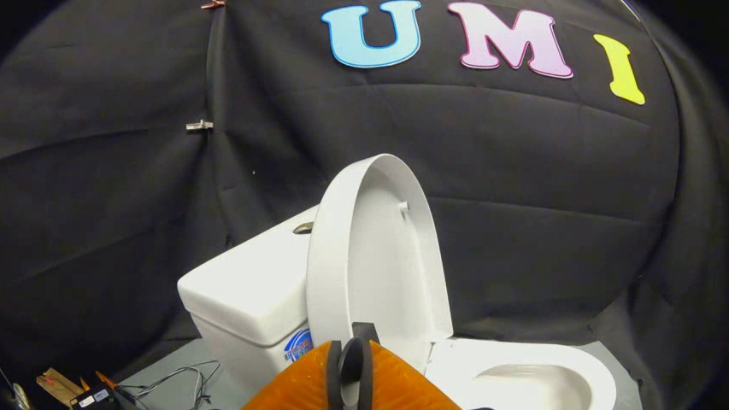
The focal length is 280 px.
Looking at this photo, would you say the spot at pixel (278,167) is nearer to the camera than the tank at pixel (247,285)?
no
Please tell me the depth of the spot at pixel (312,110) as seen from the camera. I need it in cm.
roughly 85.3 cm
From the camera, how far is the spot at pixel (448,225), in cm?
roughly 84.9 cm
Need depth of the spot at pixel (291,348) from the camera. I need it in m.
roughly 0.194 m
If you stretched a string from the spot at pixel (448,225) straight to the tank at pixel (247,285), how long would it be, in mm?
roughly 736 mm
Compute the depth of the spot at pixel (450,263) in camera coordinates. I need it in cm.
roughly 88.2 cm
